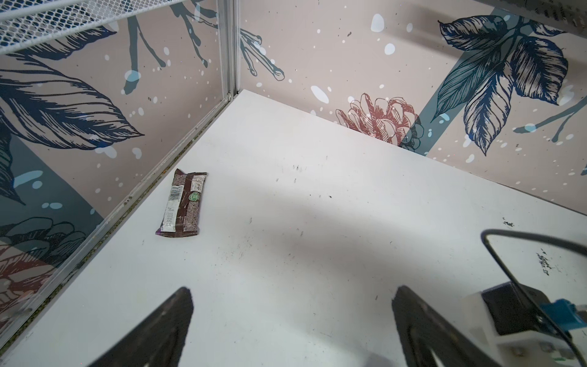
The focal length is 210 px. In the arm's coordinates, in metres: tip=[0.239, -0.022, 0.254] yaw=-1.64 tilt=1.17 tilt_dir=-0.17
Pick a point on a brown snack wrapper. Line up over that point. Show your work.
Brown snack wrapper: pixel (182, 203)
Going straight down, the gripper lands at: (252, 337)
Error right in the image ~ -0.141 m
Error up in the image ~ 0.176 m
Image right, in the arm's axes = (cos(yaw), sin(yaw)) = (cos(-1.64), sin(-1.64)) = (-0.069, -0.998)
Image up, in the arm's axes = (-sin(yaw), cos(yaw)) = (0.998, -0.069)
Move = error right * image right + error up * image up = -0.141 * (-0.069, -0.998) + 0.176 * (0.998, -0.069) = (0.185, 0.129) m
Goal = tip + move = (0.239, -0.022) + (0.185, 0.129) = (0.424, 0.107) m
Length of the move = sqrt(0.185**2 + 0.129**2) = 0.226 m
Lined up to begin with (within 0.02 m)? 0.226 >= 0.02, so no
